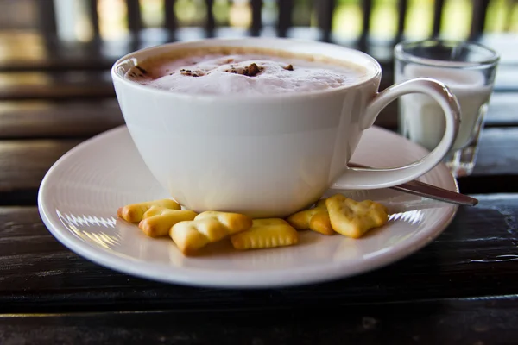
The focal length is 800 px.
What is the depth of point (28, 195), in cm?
34.3
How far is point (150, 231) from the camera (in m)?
0.273
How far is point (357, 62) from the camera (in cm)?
33.3
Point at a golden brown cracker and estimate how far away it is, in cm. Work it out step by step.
Position in the image: (207, 229)
Opposite edges: (173, 240), (250, 218)
Size in pixels = sqrt((250 - 173)^2 + (240 - 218)^2) = 80 px
Physical size: about 2.7 cm
Depth = focal length * physical size / size in pixels = 800 * 2.7 / 80 = 27.0 cm
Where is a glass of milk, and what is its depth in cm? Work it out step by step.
Position in the image: (462, 82)
Opposite edges: (438, 39), (455, 175)
Size in pixels = sqrt((455 - 438)^2 + (175 - 39)^2) = 137 px
Physical size: about 6.7 cm
Depth = focal length * physical size / size in pixels = 800 * 6.7 / 137 = 39.1 cm
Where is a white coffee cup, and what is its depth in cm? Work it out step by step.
Position in the image: (267, 134)
Opposite edges: (132, 136), (456, 131)
Size in pixels = sqrt((456 - 132)^2 + (136 - 131)^2) = 324 px
Physical size: about 11.5 cm
Depth = focal length * physical size / size in pixels = 800 * 11.5 / 324 = 28.4 cm
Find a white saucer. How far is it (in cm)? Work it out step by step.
Position in the image: (311, 260)
Opposite edges: (41, 212), (442, 229)
Size in pixels = sqrt((442 - 41)^2 + (229 - 212)^2) = 401 px
Physical size: about 13.9 cm
Depth = focal length * physical size / size in pixels = 800 * 13.9 / 401 = 27.7 cm
